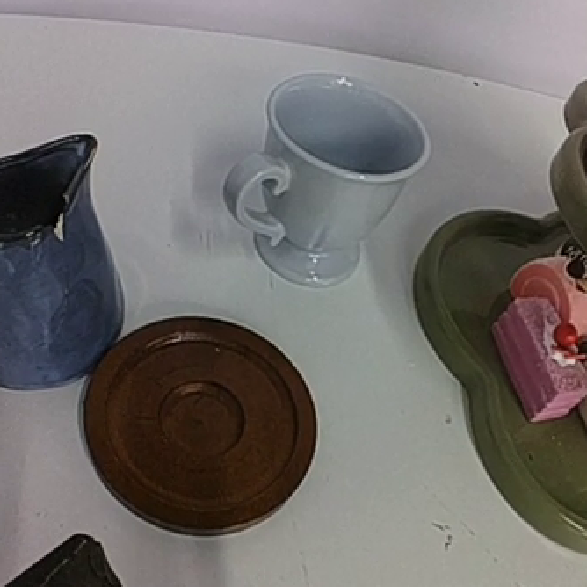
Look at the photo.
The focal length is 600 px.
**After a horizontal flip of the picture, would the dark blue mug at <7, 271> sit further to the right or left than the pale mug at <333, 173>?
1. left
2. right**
2

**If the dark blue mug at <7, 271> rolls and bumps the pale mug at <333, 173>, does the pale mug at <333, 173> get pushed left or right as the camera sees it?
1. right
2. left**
1

